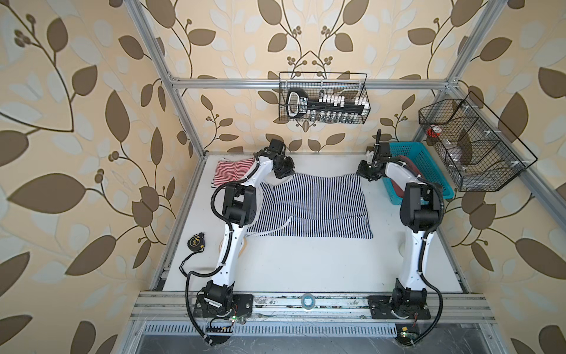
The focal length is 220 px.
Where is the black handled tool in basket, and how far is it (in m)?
(299, 105), 0.853 m
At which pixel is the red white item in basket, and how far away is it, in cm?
(437, 129), 88.5 cm
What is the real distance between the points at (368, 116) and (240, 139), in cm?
67.0
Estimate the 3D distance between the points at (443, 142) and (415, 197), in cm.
38.1
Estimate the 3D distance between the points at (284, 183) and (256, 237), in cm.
28.8
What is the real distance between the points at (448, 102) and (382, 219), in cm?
57.9
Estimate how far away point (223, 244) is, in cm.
67.4
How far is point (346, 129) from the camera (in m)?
1.136
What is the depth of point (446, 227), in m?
0.975
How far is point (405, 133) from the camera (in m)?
1.159
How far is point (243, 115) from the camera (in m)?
1.072
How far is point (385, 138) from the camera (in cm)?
118.2
